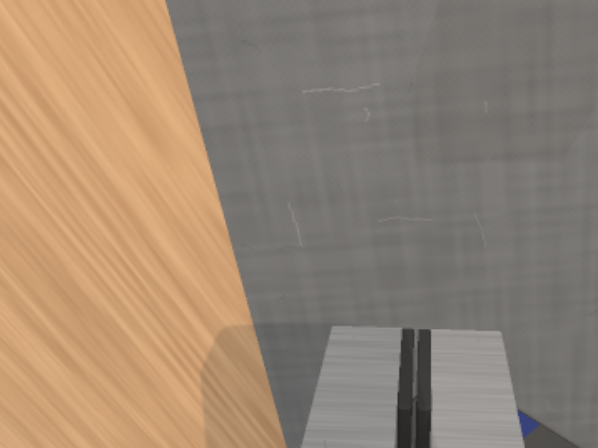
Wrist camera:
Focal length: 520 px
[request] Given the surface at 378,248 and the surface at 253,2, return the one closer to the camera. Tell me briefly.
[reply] the surface at 253,2
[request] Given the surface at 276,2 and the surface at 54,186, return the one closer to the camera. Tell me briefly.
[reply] the surface at 276,2
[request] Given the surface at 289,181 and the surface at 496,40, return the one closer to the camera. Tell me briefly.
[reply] the surface at 496,40
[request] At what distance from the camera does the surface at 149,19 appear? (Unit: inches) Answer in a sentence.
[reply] The surface at 149,19 sits about 4.9in away.
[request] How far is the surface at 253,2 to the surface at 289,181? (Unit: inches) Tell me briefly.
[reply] approx 1.7in
